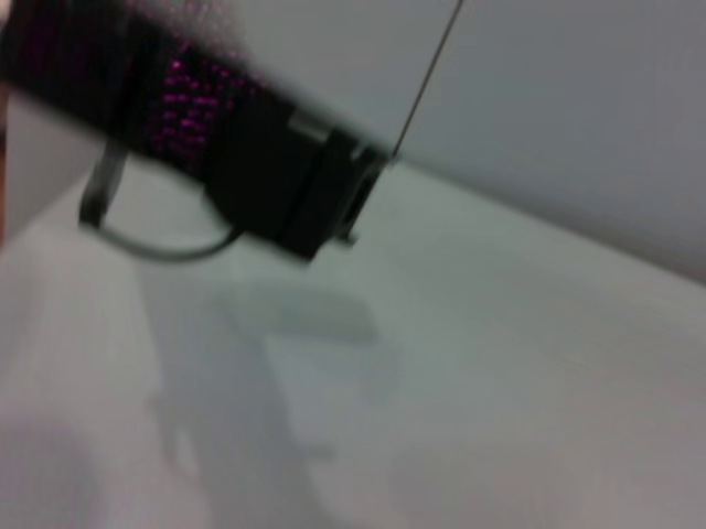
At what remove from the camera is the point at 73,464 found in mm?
335

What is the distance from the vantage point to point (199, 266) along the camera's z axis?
1.566ft

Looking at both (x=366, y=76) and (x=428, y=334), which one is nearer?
(x=428, y=334)

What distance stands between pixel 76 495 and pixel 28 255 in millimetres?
171

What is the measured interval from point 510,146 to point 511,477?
0.360 metres

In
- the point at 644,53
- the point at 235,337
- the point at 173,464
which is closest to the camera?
the point at 173,464

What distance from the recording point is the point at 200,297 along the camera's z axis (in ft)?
1.490

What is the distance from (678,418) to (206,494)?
15.59 inches

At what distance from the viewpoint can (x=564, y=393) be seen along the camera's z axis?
52.2 centimetres

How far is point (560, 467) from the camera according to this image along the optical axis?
46.0cm

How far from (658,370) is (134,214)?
460 mm

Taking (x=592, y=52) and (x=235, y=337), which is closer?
(x=235, y=337)

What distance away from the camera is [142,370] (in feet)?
1.288

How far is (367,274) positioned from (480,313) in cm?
10.2

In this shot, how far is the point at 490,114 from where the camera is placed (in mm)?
668

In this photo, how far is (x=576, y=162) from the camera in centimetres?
67.9

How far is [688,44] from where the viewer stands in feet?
1.991

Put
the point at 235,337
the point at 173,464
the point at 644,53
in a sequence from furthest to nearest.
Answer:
the point at 644,53 > the point at 235,337 > the point at 173,464

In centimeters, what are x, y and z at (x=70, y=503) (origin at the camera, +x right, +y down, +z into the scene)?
(-13.8, 11.3, 32.0)

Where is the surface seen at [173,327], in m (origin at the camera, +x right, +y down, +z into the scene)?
(-0.119, 0.039, 0.425)

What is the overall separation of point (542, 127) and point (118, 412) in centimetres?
48.4

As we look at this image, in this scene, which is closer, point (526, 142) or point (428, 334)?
point (428, 334)

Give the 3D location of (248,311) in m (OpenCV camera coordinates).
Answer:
(-0.077, 0.031, 0.461)
